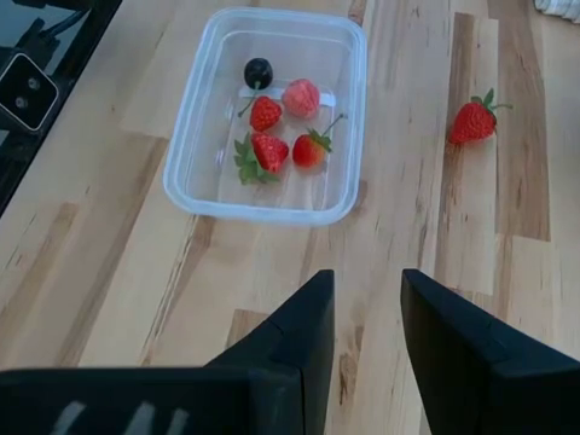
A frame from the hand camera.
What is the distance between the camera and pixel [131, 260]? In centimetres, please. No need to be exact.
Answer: ~29 centimetres
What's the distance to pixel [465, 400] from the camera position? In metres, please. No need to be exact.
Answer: ~0.06 metres
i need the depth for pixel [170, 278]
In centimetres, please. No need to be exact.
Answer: ~28 centimetres
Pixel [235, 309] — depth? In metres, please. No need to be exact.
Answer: ~0.27 metres
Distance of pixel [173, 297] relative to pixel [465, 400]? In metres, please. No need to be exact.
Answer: ~0.24 metres
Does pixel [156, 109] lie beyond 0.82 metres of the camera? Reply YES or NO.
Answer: NO
